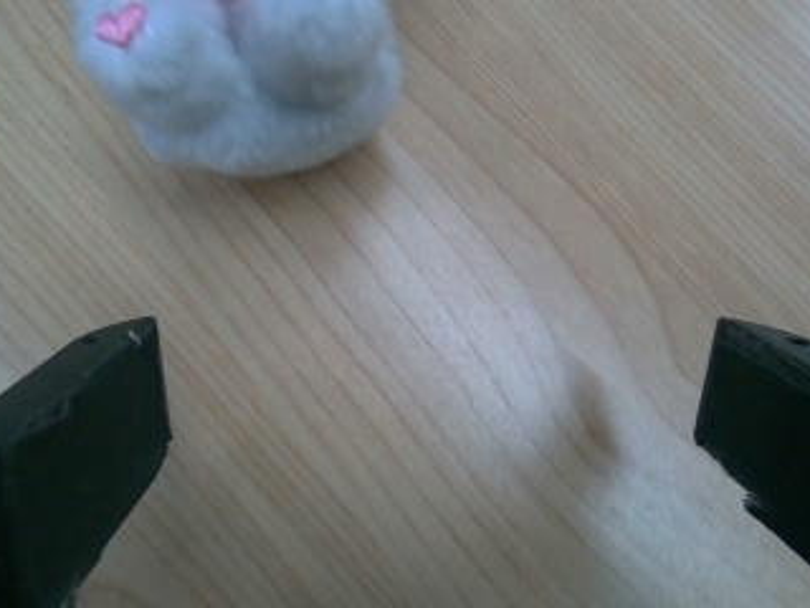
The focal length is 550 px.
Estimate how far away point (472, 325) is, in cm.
12.1
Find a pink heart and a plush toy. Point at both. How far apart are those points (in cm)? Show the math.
Pink heart: at (120, 26), depth ≈ 8.8 cm
Plush toy: at (254, 82), depth ≈ 9.7 cm
Gap in the image plane ≈ 2.1 cm
Depth gap = 9.7 − 8.8 = 0.9 cm
Straight-line distance = √(gap in the image plane² + depth gap²) = √(2.1² + 0.9²) = 2.3 cm
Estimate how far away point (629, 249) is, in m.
0.127
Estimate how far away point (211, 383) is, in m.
0.116
